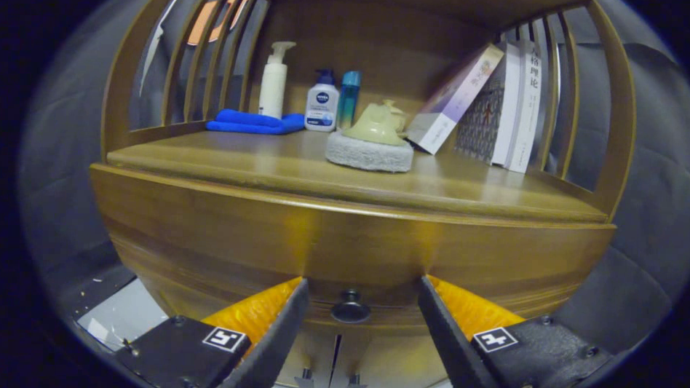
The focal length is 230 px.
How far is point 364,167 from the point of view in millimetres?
172

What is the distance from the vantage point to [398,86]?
0.421 meters

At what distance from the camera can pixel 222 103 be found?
0.355m

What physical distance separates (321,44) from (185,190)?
44.7cm

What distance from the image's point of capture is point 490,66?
0.828ft

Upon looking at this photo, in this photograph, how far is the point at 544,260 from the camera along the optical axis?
0.131m

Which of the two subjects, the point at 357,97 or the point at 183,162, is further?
the point at 357,97

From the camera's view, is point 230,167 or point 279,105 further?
point 279,105

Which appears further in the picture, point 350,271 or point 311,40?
point 311,40

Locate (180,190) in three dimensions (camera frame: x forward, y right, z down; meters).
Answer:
(0.122, -0.106, -0.002)

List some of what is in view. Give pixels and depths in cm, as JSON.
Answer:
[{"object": "pale handle", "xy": [377, 125], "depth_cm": 17.8}, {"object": "white pump bottle", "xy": [274, 78], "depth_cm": 35.9}, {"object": "small dark round knob", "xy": [349, 306], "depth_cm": 12.9}, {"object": "small lotion bottle", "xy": [322, 104], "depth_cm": 40.8}, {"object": "folded blue cloth", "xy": [252, 122], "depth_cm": 32.5}]

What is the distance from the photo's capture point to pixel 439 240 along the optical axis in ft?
0.412

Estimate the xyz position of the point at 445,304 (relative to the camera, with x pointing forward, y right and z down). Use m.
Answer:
(0.101, 0.051, 0.067)

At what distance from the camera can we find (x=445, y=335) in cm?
8.1

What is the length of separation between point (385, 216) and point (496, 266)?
9.6 centimetres

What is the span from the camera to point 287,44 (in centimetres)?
33.8

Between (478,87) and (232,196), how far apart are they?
34.9 cm

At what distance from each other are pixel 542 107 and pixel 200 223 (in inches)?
17.86
